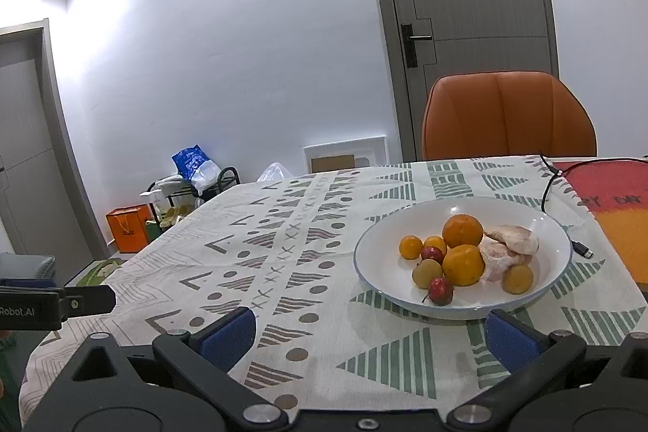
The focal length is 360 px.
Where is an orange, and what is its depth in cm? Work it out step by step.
Location: (463, 264)
Opposite edges: (443, 272), (482, 259)
Span in the image = √((482 − 443)² + (272 − 259)²) = 41 px
Physical span ≈ 3.7 cm
Distance = focal length × physical span / span in the image = 360 × 3.7 / 41 = 32.5 cm
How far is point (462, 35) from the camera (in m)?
1.583
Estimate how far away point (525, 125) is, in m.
0.870
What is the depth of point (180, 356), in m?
0.072
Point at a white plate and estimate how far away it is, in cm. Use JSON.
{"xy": [378, 262], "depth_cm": 35.2}
